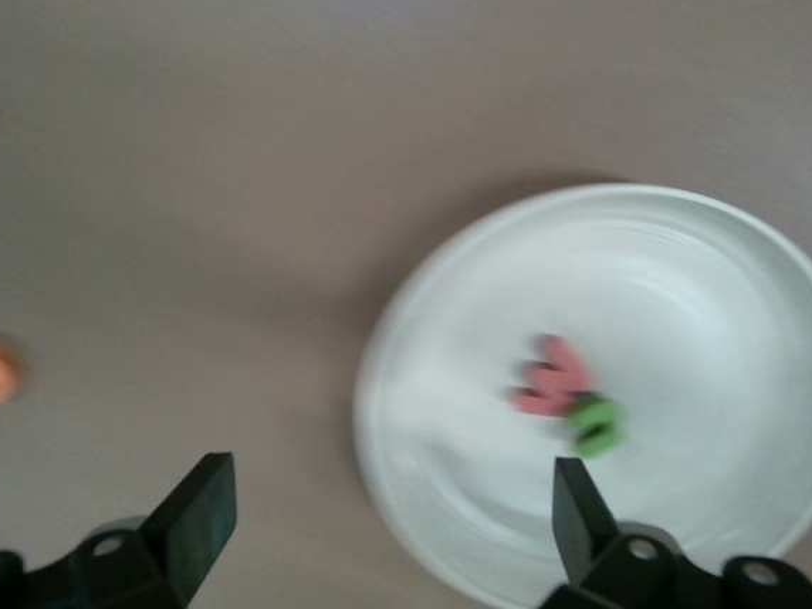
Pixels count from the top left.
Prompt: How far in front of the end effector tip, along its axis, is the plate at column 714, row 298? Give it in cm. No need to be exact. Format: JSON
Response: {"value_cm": 6}

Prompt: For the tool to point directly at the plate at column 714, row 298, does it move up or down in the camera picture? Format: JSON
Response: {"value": "up"}

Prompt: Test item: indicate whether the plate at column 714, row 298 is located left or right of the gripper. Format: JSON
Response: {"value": "right"}

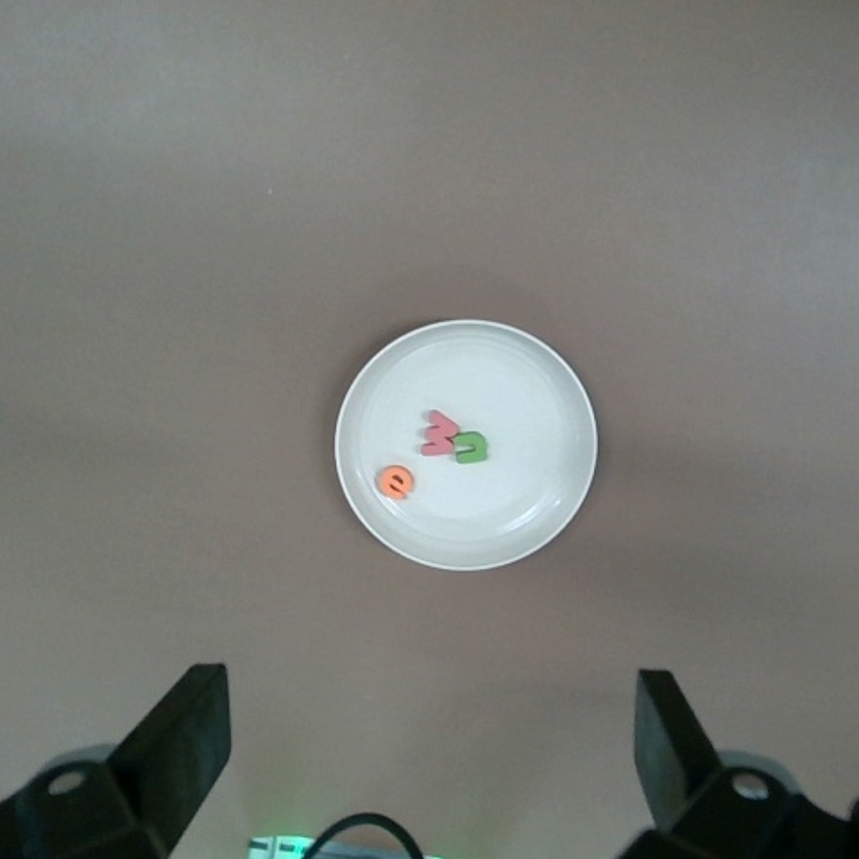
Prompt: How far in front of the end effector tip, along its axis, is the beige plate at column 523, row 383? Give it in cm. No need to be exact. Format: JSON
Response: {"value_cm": 38}

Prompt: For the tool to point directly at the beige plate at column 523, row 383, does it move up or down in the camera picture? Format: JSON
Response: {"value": "up"}

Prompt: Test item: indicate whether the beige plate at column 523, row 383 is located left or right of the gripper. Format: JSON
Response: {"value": "right"}

